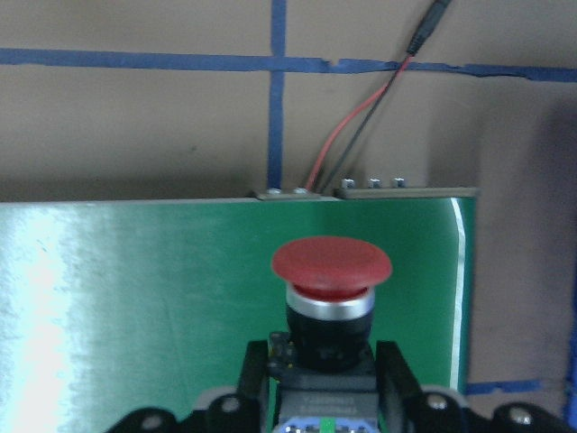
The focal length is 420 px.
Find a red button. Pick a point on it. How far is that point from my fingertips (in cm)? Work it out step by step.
Where the fingertips would meet: at (321, 367), depth ~ 16.0 cm
Red button: at (327, 268), depth ~ 13.9 cm
Ahead = object depth - fingertip depth = 13.9 - 16.0 = -2.1 cm
Right of the fingertips ~ 0.1 cm
Down from the fingertips ~ -4.0 cm
Straight-line distance = sqrt(ahead**2 + right**2 + down**2) = sqrt((-2.1)**2 + 0.1**2 + (-4.0)**2) = 4.5 cm
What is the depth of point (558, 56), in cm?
30.2
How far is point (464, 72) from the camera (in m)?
0.297
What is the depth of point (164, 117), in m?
0.280
